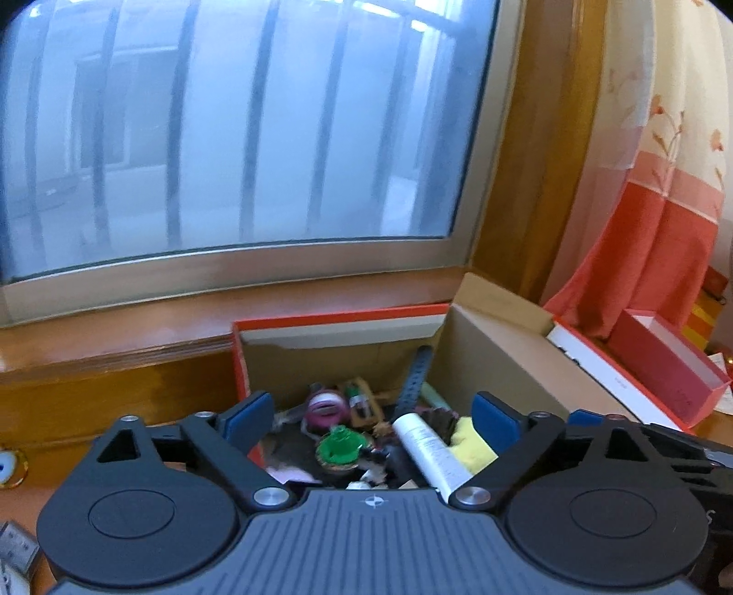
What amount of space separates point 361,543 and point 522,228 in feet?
1.75

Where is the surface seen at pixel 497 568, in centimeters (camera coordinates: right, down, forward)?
(1.9, 3.9, 3.9)

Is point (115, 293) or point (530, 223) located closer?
point (115, 293)

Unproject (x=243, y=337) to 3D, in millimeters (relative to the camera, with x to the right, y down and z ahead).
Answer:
(-109, 20, 270)

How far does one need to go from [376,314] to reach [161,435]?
26.6 centimetres

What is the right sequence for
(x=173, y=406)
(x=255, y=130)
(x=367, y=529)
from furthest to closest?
(x=255, y=130) → (x=173, y=406) → (x=367, y=529)

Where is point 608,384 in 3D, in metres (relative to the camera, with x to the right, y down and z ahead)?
(0.341, 0.104, 0.408)

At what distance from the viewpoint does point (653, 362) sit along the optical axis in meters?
0.51

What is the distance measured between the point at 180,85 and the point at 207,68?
0.03 meters

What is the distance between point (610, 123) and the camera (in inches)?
15.50

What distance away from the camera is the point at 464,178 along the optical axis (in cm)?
49.6

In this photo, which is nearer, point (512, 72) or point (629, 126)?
point (629, 126)

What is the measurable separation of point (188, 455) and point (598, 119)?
2.111ft

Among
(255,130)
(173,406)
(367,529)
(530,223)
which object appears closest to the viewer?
(367,529)

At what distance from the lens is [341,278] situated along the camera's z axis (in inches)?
17.77

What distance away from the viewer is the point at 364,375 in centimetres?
36.4

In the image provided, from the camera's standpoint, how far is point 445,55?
0.39 m

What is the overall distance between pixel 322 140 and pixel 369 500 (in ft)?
1.36

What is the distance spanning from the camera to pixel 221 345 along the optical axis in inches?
11.44

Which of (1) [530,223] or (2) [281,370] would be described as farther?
(1) [530,223]

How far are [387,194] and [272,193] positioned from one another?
0.17 m

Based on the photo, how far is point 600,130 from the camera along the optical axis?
414 millimetres

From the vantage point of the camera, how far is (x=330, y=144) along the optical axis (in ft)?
1.29
